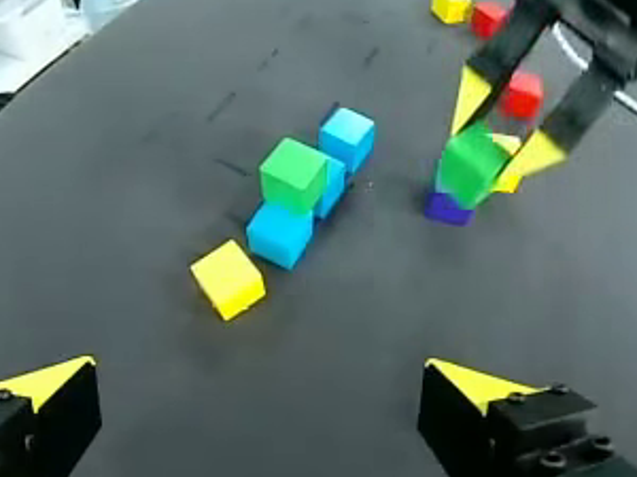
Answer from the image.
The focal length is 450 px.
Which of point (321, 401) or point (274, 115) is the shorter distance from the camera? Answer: Point (321, 401)
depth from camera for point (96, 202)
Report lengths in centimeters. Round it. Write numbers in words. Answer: Thirty centimetres
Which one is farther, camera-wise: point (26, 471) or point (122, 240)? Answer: Point (122, 240)
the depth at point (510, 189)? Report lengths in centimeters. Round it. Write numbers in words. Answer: Thirty-two centimetres
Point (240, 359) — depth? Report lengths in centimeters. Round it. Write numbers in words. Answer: Twenty-five centimetres
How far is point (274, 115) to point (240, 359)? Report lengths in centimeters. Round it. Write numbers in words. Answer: Twenty centimetres
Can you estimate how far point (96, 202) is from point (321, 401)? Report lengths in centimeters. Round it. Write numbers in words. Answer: Twenty-two centimetres
